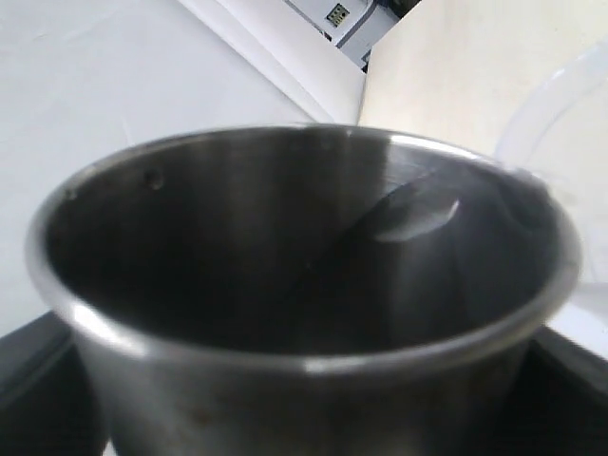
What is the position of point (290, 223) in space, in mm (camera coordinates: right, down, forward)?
(-4, 5, 143)

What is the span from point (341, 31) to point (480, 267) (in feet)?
11.396

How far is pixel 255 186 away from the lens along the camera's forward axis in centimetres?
13.6

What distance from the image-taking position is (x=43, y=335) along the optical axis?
0.255ft

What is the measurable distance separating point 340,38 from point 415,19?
2754mm

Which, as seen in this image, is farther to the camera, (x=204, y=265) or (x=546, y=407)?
(x=204, y=265)

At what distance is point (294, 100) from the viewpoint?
0.694 m

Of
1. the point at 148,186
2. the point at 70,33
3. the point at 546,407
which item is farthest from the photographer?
the point at 70,33

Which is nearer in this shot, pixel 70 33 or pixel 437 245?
pixel 437 245

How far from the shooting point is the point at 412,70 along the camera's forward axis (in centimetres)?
65.0

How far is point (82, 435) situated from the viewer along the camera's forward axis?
83 mm

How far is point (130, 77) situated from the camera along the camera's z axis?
52.6 cm

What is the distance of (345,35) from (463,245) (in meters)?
3.458

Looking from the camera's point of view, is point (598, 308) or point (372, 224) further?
point (598, 308)

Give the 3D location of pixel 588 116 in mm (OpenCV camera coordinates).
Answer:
(209, -66, 345)

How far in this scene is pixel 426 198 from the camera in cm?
12.8

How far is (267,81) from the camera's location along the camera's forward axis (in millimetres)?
678

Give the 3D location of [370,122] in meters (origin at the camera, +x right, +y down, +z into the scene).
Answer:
(0.099, -0.123, 0.677)

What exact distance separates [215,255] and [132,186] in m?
0.034

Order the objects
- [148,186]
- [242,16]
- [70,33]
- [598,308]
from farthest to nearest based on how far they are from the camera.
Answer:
[242,16], [70,33], [598,308], [148,186]

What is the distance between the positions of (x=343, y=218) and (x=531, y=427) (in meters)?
0.075

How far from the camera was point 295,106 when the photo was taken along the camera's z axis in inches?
27.29

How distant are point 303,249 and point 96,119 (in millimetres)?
402
